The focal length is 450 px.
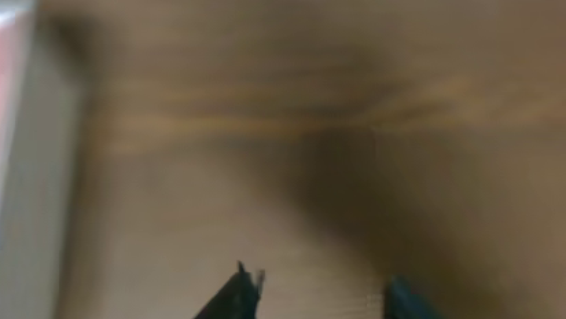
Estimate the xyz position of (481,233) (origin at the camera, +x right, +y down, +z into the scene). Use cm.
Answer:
(14.1, 5.2, 30.6)

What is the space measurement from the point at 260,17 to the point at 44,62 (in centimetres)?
15.1

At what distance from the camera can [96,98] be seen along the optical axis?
0.312m

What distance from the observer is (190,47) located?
32.8cm

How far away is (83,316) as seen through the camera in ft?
0.899

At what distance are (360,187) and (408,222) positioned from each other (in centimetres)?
4.1

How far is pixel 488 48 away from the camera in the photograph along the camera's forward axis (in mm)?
349

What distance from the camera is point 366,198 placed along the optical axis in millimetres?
306

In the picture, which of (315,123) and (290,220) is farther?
(315,123)

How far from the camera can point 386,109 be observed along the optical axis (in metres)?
0.327

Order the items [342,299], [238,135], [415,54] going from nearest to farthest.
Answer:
[342,299]
[238,135]
[415,54]

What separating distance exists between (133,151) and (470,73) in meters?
0.258

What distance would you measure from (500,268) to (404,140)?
11.1 centimetres

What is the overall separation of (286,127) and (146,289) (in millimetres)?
138

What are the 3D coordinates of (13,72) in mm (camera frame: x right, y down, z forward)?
(-131, -43, 226)

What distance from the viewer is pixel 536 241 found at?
307mm

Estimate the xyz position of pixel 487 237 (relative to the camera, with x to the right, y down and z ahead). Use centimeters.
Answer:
(14.4, 5.5, 30.5)

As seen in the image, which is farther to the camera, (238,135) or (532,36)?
(532,36)

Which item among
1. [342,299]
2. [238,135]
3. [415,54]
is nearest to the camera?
[342,299]

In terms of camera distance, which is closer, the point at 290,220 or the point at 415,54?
the point at 290,220

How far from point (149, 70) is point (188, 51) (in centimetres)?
3.1

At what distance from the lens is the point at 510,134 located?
0.329 meters

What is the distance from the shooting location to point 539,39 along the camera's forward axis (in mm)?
356
